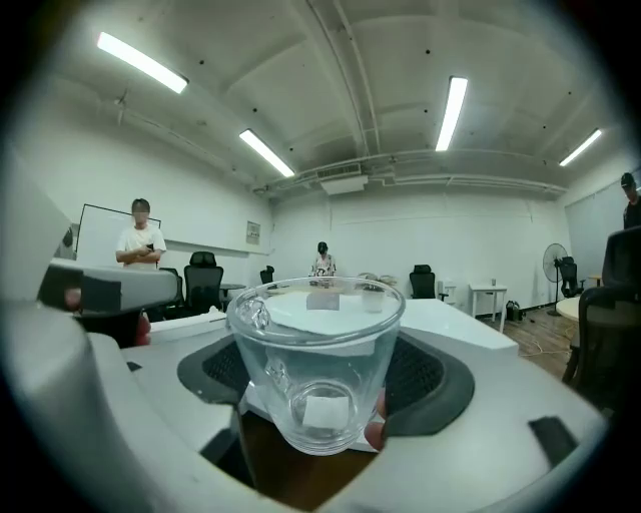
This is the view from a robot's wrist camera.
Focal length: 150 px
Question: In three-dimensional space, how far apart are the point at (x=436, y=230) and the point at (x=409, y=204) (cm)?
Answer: Around 83.8 cm

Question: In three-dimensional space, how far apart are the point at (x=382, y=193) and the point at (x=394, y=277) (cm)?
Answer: Around 197.7 cm

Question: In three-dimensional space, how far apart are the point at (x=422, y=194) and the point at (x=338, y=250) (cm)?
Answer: Around 240.7 cm

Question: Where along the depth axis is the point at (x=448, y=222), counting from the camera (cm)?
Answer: Around 270.4 cm

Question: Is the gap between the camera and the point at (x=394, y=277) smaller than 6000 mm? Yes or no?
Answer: Yes

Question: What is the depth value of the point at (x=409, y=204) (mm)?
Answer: Around 3097 mm

